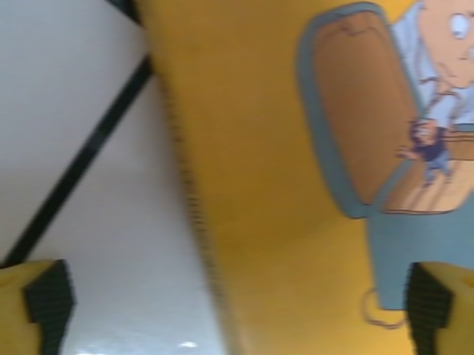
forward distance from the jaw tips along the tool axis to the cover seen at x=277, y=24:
1.2 inches.
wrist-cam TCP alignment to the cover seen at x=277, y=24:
Right 0.4 inches and up 1.9 inches.
